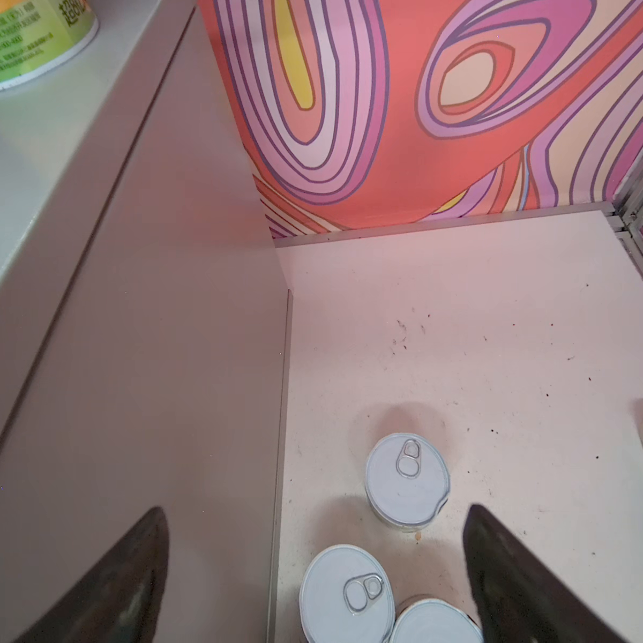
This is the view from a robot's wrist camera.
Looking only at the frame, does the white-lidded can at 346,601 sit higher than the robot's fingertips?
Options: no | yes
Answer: no
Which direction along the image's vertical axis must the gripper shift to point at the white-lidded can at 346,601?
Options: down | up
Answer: down
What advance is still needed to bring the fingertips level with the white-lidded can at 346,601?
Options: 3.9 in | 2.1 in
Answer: 3.9 in
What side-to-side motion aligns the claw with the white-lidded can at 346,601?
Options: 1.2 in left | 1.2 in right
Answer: 1.2 in right
